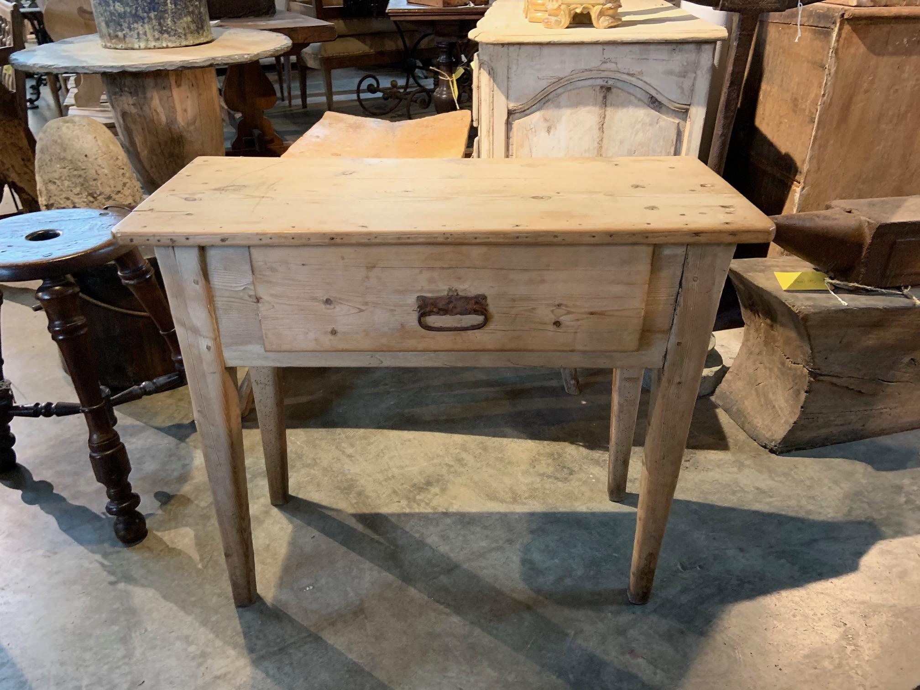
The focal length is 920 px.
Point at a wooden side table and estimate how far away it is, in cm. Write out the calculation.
Location: (441, 290)
Endpoints: (170, 295), (768, 239)
Apparent size = √((768 - 170)² + (295 - 239)²) = 601 px
True size ≈ 88.5 cm
Distance from the camera = focal length × true size / apparent size = 920 × 88.5 / 601 = 135.5 cm
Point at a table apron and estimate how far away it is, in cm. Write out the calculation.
Location: (393, 281)
Endpoints: (212, 300), (672, 304)
Apparent size = √((672 - 212)² + (304 - 300)²) = 460 px
True size ≈ 67.4 cm
Distance from the camera = focal length × true size / apparent size = 920 × 67.4 / 460 = 134.8 cm
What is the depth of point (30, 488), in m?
1.92
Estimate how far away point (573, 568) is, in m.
1.71
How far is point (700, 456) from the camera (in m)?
1.99
